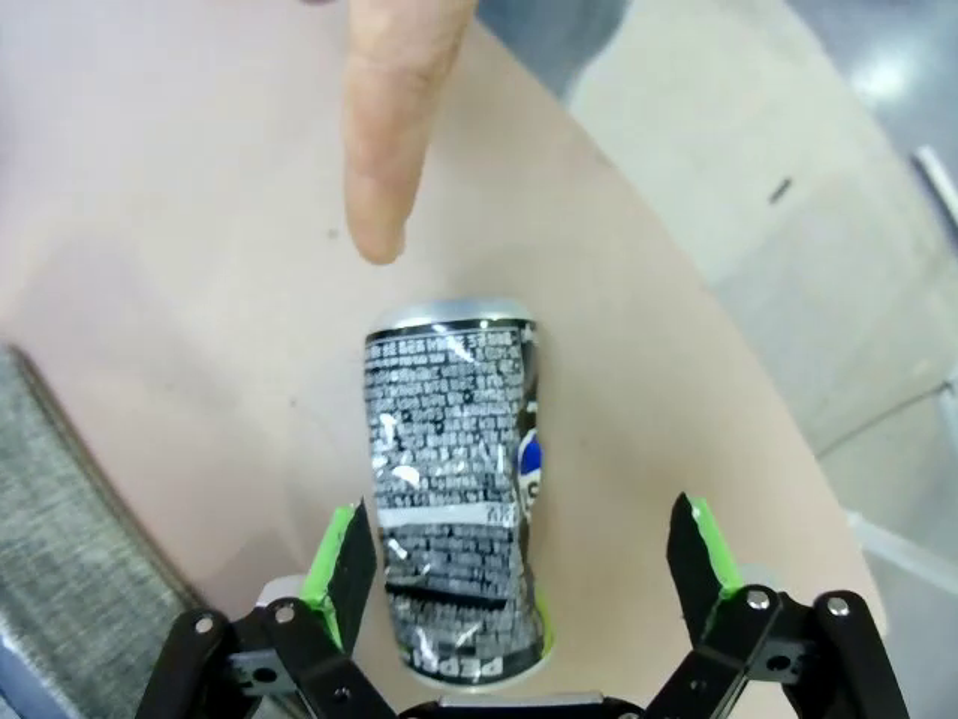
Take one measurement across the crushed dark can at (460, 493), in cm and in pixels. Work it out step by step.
Actual size ≈ 4.4 cm
Endpoints: (374, 497), (536, 490)
Apparent size = √((536 − 374)² + (497 − 490)²) = 162 px
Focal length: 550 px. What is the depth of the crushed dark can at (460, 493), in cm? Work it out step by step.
Depth = focal length × actual size / apparent size = 550 × 4.4 / 162 = 14.9 cm
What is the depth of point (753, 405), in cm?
18.7
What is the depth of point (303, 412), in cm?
18.8
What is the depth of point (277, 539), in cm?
18.9
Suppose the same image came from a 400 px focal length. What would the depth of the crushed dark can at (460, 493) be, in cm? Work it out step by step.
Depth = focal length × actual size / apparent size = 400 × 4.4 / 162 = 10.9 cm
